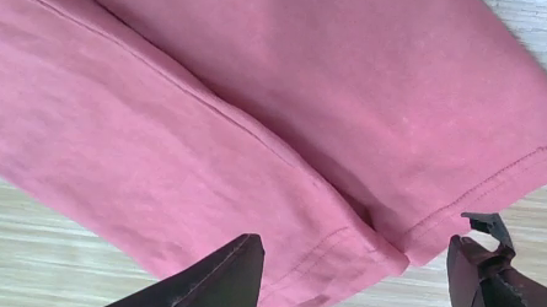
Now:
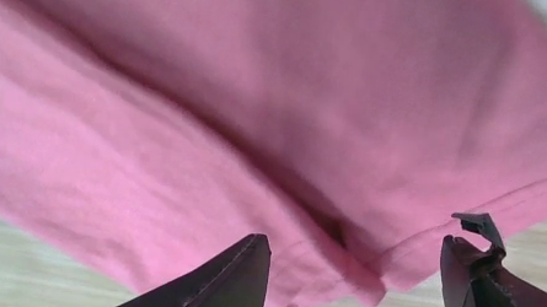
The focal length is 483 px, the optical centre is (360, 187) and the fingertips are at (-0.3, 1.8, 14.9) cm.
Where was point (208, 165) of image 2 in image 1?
[267, 164]
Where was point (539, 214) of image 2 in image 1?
[525, 187]
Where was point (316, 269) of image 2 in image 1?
[348, 257]
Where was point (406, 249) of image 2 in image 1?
[424, 228]
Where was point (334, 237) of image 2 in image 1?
[366, 222]
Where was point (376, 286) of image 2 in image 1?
[401, 260]
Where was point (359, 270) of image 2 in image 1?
[387, 249]
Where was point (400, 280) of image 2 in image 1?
[419, 255]
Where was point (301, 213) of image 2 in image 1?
[341, 201]
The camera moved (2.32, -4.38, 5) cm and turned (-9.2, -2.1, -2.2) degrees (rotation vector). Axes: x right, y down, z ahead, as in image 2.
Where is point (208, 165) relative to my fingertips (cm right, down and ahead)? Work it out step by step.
Match in image 1: (267, 164)
Lens distortion: small
With the camera's turn undone = (267, 164) rotated by (9.2, 2.1, 2.2) degrees = (286, 82)
Parallax in y = 82 - 165 = -83 px
Pixels from centre = 82 - 187 = -105 px
Depth = (focal length * move down - pixels from centre * move ahead) / parallax = (483 * (-4.38) - (-105) * 5) / (-83) = (-2115.54 - (-525)) / (-83) = -1590.54 / (-83) = 19.2 cm
Right of the camera = (x - centre x) * depth / focal length = (208 - 360) * 19.2 / 483 = -6.0 cm
Down from the camera = (y - centre y) * depth / focal length = (165 - 187) * 19.2 / 483 = -0.9 cm
Offset = (right, down, depth) - fingertips = (-6.0, -0.9, 19.2) - (-0.3, 1.8, 14.9) = (-5.7, -2.7, 4.3) cm
Would closing now pinch that exact spot? no
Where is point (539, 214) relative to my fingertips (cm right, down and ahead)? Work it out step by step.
Match in image 1: (525, 187)
Lens distortion: small
With the camera's turn undone = (525, 187) rotated by (9.2, 2.1, 2.2) degrees = (549, 115)
Parallax in y = 115 - 214 = -99 px
Pixels from centre = 115 - 187 = -72 px
Depth = (focal length * move down - pixels from centre * move ahead) / parallax = (483 * (-4.38) - (-72) * 5) / (-99) = (-2115.54 - (-360)) / (-99) = -1755.54 / (-99) = 17.7 cm
Right of the camera = (x - centre x) * depth / focal length = (539 - 360) * 17.7 / 483 = 6.6 cm
Down from the camera = (y - centre y) * depth / focal length = (214 - 187) * 17.7 / 483 = 1.0 cm
Offset = (right, down, depth) - fingertips = (6.6, 1.0, 17.7) - (-0.3, 1.8, 14.9) = (6.9, -0.8, 2.8) cm
Would closing now pinch that exact spot? no
